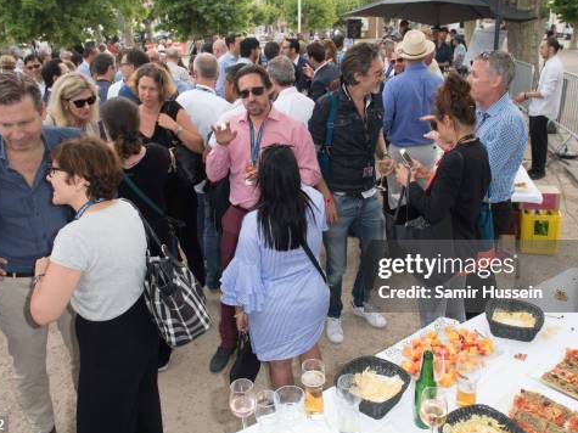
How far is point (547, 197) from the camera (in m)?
5.184
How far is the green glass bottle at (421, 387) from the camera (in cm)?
210.4
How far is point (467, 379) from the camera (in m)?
2.172
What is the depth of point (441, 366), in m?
2.199
